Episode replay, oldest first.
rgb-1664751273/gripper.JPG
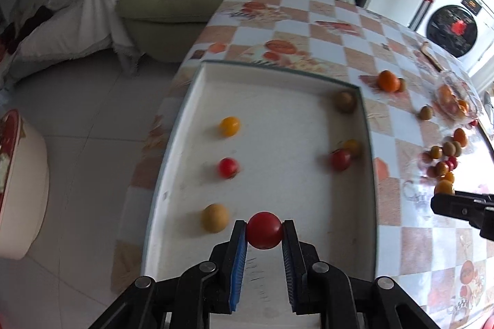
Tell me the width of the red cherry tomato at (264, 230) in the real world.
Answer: 19 mm
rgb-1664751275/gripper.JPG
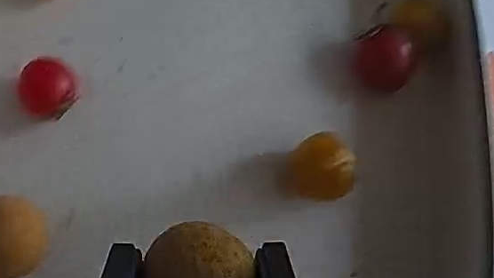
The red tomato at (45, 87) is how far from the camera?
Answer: 172 mm
